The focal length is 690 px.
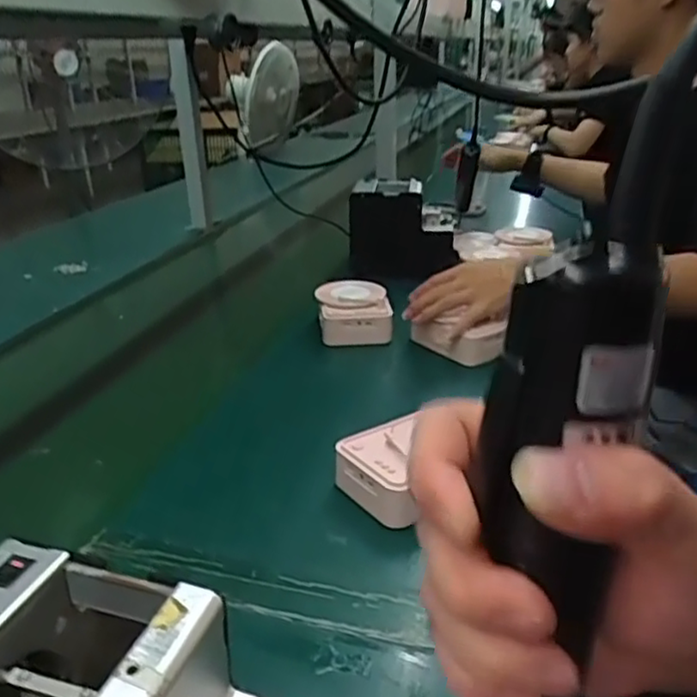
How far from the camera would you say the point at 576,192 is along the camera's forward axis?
1.454 meters

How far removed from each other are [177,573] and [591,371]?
0.447m

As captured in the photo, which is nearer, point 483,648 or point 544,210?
point 483,648

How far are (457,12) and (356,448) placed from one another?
1997 millimetres

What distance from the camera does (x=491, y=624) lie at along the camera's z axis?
0.615ft

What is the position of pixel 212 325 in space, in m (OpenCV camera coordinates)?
(-0.254, -0.043, 1.286)

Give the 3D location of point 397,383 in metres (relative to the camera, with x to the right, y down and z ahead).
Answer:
(0.069, 0.050, 0.962)

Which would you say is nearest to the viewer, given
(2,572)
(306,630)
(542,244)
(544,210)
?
(2,572)

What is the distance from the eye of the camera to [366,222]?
123.0cm

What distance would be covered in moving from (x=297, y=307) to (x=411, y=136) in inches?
63.25

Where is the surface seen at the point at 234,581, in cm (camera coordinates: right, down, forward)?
(-8.9, 18.1, 52.0)

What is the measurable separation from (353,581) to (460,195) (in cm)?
119.6

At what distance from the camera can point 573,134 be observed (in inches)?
95.75

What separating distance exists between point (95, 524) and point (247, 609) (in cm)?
38.7

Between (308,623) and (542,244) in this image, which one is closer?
(308,623)

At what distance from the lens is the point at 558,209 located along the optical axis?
59.95 inches

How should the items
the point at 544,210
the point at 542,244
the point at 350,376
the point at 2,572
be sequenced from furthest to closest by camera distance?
the point at 544,210 → the point at 542,244 → the point at 350,376 → the point at 2,572

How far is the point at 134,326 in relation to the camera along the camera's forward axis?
3.817ft

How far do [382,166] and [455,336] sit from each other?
3.214 ft

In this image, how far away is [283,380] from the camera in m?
1.005

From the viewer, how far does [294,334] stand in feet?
3.412

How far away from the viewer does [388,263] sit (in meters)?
1.295

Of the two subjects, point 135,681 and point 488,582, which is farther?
point 135,681
